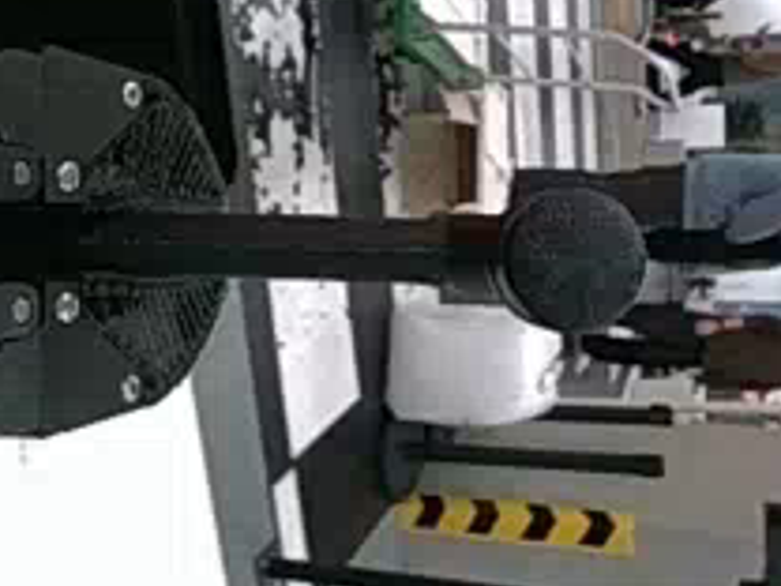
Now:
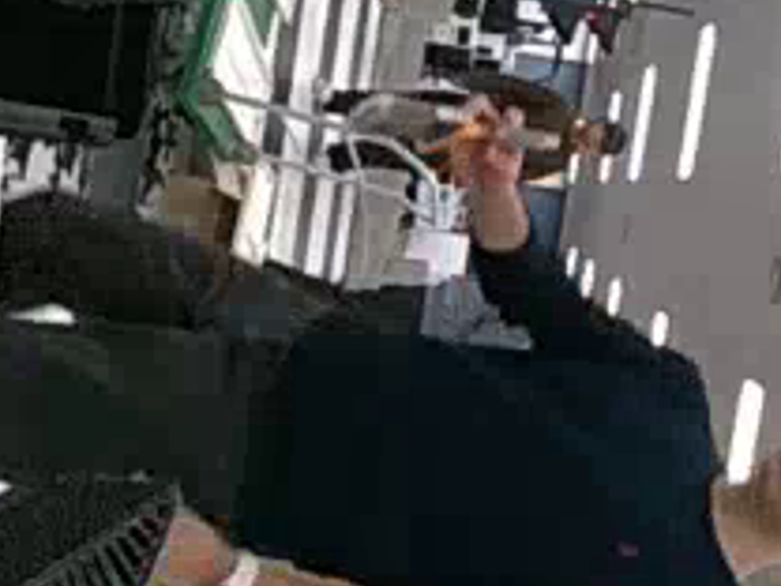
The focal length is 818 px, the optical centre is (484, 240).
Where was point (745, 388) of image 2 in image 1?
out of view
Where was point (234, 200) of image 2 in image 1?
[470, 126]
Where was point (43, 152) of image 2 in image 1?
[282, 124]
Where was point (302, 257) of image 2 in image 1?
[551, 161]
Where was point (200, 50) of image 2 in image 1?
out of view
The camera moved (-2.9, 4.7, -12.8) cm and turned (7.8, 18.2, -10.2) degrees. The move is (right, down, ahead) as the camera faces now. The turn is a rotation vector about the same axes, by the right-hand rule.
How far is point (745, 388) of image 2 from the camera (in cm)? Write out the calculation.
Match in image 1: out of view, so can't triangulate
Estimated depth ≈ 458.7 cm
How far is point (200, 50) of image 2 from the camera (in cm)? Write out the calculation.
Match in image 1: out of view, so can't triangulate
Estimated depth ≈ 237.3 cm
